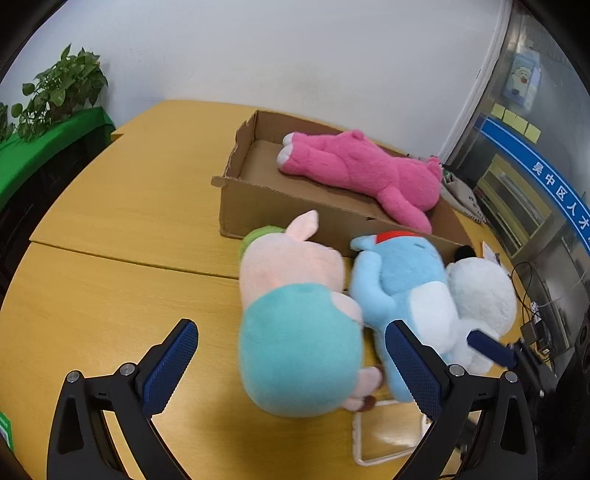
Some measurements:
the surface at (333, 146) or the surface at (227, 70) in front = surface at (333, 146)
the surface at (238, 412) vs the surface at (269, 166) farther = surface at (269, 166)
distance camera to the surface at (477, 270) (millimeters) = 232
